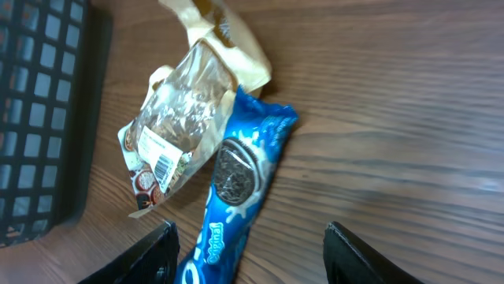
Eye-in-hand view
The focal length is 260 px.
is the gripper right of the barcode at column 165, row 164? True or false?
true
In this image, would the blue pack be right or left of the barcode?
right
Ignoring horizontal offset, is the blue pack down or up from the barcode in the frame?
up
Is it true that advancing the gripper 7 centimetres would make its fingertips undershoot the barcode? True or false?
true
